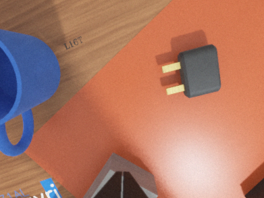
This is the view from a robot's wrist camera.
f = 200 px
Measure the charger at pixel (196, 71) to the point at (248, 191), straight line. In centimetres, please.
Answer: 16.9 cm.
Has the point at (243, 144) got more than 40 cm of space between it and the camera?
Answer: No.
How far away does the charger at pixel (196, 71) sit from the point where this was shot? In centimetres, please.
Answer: 19.7 cm.
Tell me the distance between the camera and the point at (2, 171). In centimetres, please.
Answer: 23.7 cm.
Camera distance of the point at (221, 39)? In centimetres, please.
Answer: 21.2 cm.
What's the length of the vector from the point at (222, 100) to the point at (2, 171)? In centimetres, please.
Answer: 27.1 cm.
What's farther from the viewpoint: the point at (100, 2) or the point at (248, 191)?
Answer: The point at (248, 191).
